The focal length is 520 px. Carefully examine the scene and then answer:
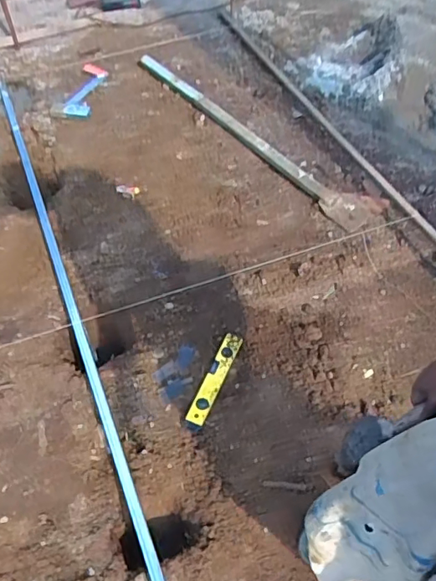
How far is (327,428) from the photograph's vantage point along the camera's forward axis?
4.149 feet

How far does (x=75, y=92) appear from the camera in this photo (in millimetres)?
2080

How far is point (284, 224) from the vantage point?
171.5 cm

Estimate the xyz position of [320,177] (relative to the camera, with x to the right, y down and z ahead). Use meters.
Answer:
(0.345, -0.359, 1.830)

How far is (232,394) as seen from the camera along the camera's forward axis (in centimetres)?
135.3

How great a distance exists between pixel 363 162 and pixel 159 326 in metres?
0.929

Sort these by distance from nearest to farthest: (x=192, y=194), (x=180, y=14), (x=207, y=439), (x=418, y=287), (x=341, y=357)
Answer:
(x=207, y=439)
(x=341, y=357)
(x=418, y=287)
(x=192, y=194)
(x=180, y=14)

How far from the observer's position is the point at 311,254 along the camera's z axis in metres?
1.607

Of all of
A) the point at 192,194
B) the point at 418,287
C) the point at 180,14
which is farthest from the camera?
the point at 180,14

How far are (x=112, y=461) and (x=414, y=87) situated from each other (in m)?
1.623

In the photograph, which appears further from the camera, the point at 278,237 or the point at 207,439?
the point at 278,237

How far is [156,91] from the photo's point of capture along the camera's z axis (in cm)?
205.6

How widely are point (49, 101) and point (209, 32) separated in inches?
27.49

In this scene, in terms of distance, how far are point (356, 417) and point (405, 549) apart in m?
0.699

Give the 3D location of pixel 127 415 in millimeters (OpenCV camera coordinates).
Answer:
(-238, 335, 1335)

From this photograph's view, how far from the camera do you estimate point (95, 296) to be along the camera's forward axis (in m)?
1.568

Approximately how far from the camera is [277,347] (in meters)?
1.429

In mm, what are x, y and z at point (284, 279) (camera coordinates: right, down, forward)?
(198, -23, 1580)

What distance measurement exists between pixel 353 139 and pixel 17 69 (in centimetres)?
128.3

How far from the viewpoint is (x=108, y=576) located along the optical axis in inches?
42.32

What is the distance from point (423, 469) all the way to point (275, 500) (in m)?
0.678

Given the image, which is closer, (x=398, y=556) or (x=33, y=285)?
(x=398, y=556)
